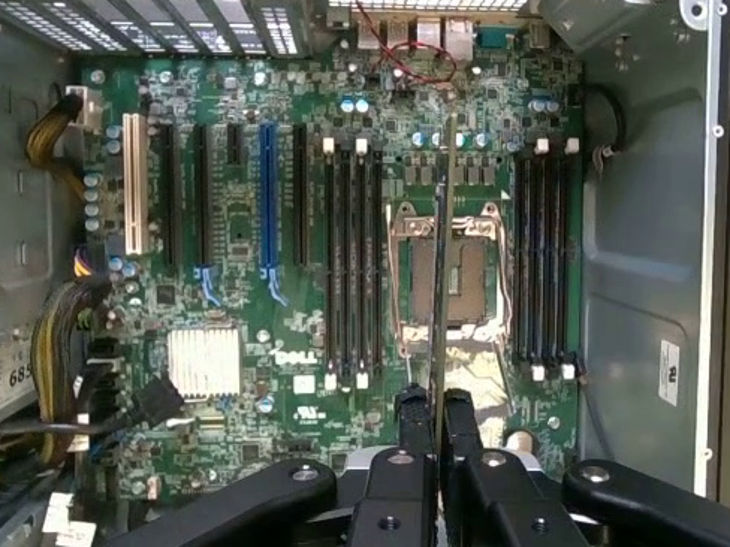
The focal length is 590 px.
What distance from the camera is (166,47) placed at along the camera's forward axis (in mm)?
348

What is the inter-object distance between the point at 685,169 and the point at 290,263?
0.762ft

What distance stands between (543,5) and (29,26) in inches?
10.76

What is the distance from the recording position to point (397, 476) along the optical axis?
0.349 feet

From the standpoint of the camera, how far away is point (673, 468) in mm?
277

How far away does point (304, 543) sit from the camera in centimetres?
10.1

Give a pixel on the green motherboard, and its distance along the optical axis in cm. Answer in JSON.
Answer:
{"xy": [281, 374], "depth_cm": 39.0}

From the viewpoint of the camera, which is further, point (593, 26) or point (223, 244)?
point (223, 244)

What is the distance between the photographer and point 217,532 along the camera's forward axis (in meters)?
0.087

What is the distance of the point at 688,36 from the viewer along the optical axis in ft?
0.810

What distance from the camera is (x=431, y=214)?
383mm

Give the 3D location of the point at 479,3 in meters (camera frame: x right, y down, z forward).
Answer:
(0.064, -0.152, 0.322)

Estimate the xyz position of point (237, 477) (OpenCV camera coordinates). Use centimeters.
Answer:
(-8.4, 13.4, 39.6)

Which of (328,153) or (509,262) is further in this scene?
(509,262)

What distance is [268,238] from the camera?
37.5 cm

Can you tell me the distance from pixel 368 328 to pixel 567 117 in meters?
0.191

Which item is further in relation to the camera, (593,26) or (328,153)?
(328,153)

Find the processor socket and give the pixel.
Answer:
(456, 272)

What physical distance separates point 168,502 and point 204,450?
43 mm
